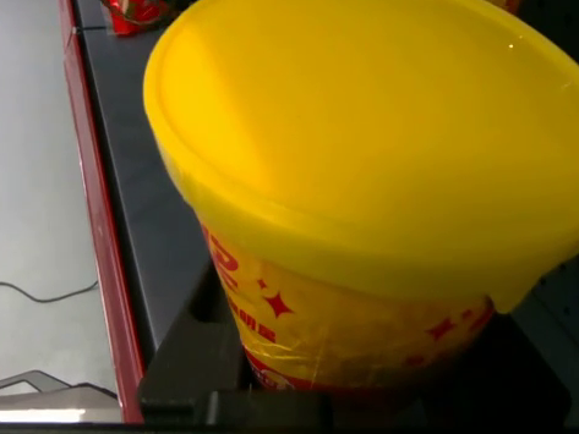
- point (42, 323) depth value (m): 1.11
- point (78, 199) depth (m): 1.31
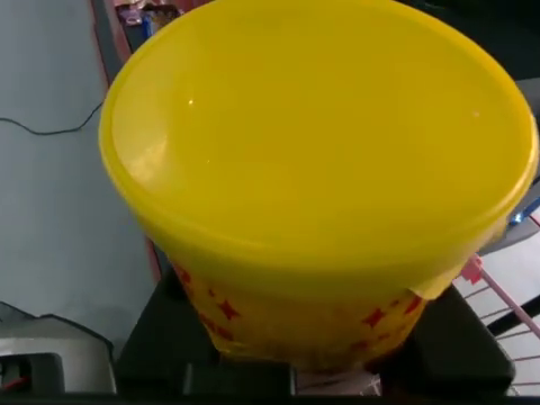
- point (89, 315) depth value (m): 0.99
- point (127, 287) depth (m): 1.04
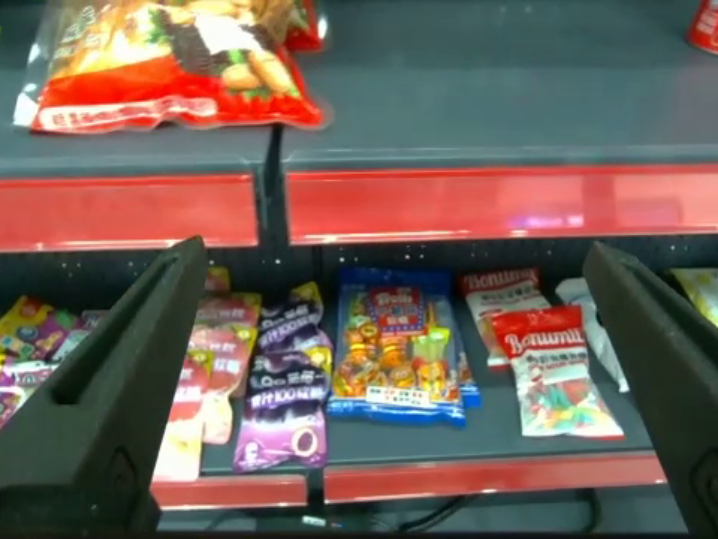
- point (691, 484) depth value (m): 0.09
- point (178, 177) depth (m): 0.26
